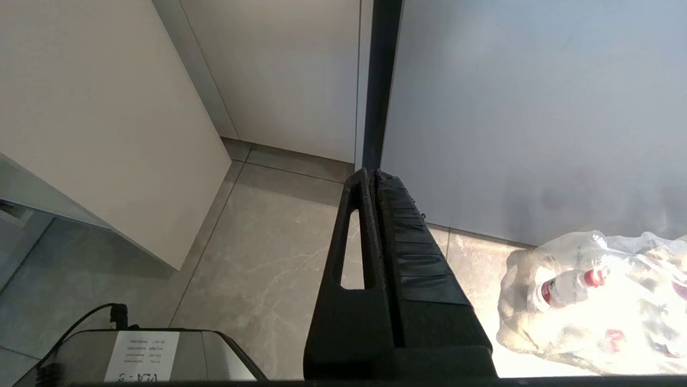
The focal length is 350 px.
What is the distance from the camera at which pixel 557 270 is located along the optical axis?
976 millimetres

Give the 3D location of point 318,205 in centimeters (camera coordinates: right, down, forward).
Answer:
(-8.6, 3.2, 107.9)

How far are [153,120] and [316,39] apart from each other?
1.167 ft

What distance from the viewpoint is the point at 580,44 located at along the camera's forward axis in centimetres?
41.2

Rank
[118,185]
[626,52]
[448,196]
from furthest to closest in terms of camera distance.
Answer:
[448,196] > [118,185] > [626,52]

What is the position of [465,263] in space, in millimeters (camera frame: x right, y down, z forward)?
(364, 208, 1054)

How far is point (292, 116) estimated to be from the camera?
0.89 metres

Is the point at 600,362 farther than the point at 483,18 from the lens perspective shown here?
Yes

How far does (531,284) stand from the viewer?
39.23 inches

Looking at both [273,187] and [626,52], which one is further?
[273,187]

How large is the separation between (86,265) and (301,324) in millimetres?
658

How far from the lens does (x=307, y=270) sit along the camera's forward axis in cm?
99.9

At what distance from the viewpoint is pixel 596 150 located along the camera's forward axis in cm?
58.0

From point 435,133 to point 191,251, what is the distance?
2.535 ft

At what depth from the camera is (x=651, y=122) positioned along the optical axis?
1.628 ft

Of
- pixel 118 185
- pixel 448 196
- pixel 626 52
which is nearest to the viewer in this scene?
pixel 626 52

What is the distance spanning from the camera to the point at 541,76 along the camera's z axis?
468mm

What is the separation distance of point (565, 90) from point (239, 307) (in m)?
0.89

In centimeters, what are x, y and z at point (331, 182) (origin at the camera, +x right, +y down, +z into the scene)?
(-4.7, -4.1, 111.3)

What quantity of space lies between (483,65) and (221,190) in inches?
33.81

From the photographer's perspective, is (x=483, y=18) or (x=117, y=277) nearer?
(x=483, y=18)

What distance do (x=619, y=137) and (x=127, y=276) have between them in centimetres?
119.3

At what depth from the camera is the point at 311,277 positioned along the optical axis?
990 millimetres
